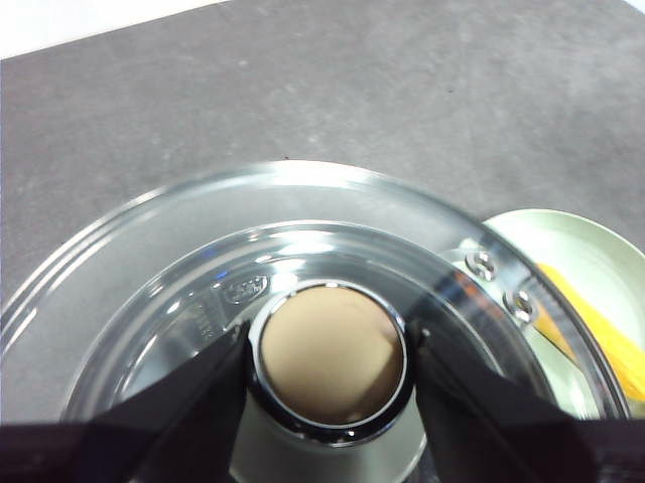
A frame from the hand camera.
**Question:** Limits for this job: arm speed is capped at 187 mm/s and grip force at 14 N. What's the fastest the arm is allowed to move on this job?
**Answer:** The arm speed is capped at 187 mm/s.

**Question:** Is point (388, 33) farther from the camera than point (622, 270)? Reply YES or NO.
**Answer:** YES

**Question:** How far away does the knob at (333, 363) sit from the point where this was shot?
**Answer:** 10.8 centimeters

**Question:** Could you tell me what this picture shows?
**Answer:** A dark gripper is around the tan-topped knob of a clear glass lid on a grey surface, with a yellow object on a pale green plate to the right.

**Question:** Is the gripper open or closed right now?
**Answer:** Partly open, around the knob

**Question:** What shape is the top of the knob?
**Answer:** The top of the knob is round.

